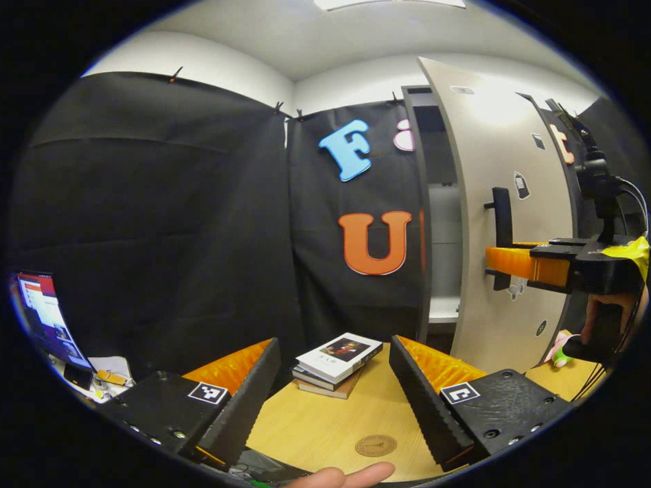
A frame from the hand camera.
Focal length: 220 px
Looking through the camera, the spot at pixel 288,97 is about 141 centimetres away.
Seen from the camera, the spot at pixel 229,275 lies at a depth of 77 centimetres.
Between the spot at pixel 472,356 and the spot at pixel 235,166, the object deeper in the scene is the spot at pixel 235,166.
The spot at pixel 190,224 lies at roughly 65 centimetres from the camera.
